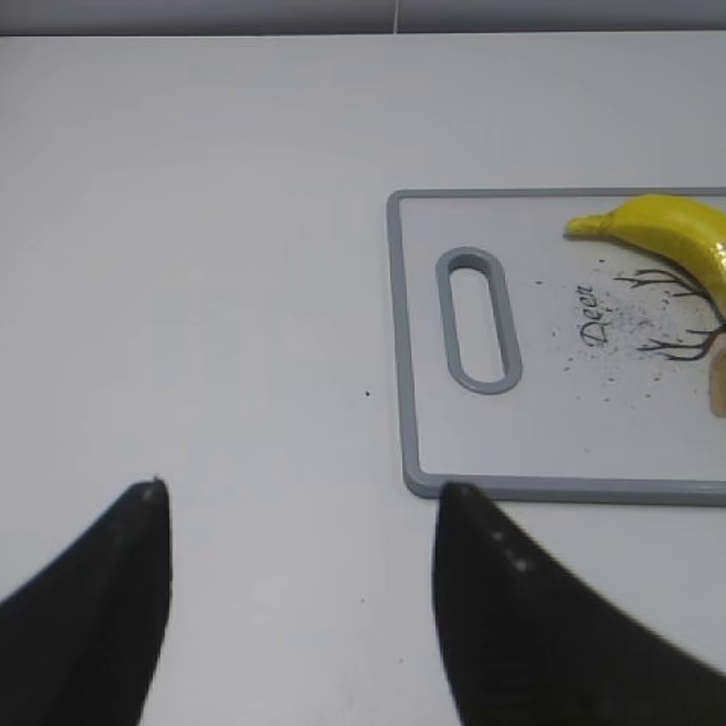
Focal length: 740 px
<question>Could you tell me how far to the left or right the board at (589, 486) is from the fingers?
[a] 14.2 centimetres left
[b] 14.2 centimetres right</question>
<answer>b</answer>
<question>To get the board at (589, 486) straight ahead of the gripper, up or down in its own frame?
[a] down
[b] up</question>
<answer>a</answer>
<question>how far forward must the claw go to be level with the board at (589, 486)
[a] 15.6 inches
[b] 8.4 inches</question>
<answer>b</answer>
